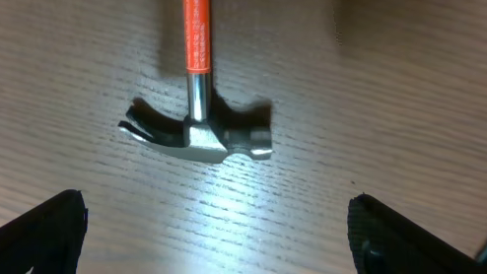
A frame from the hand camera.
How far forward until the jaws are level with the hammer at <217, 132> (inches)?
~1.8 inches

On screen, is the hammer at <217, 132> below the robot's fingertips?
no

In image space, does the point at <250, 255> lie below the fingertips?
yes

